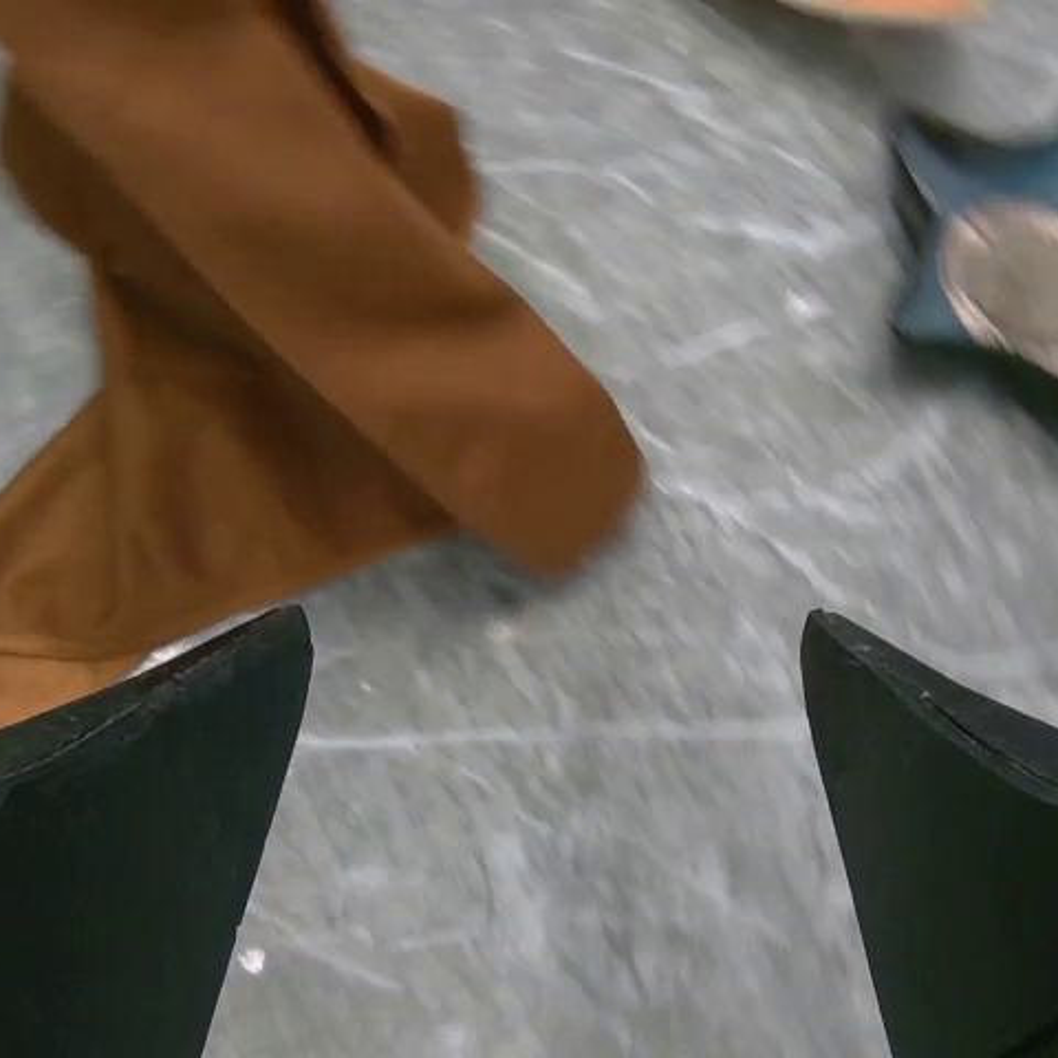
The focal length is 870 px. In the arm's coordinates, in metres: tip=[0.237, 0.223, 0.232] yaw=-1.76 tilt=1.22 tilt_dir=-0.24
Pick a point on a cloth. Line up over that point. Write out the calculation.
Cloth: at (239, 122)
Spot straight below the gripper: (501, 749)
Gap right in the picture: about -0.081 m
Gap up in the picture: about 0.145 m
Picture right, in the arm's axes = (cos(yaw), sin(yaw)) = (cos(-1.76), sin(-1.76)) = (-0.188, -0.982)
Picture up, in the arm's axes = (-sin(yaw), cos(yaw)) = (0.982, -0.188)
Move = gap right * picture right + gap up * picture up = -0.081 * (-0.188, -0.982) + 0.145 * (0.982, -0.188) = (0.158, 0.052) m
Goal = tip + move = (0.237, 0.223) + (0.158, 0.052) = (0.395, 0.275) m
Length of the move = sqrt(0.158^2 + 0.052^2) = 0.166 m
Lined up before moving (within 0.02 m)? 0.166 >= 0.02, so no
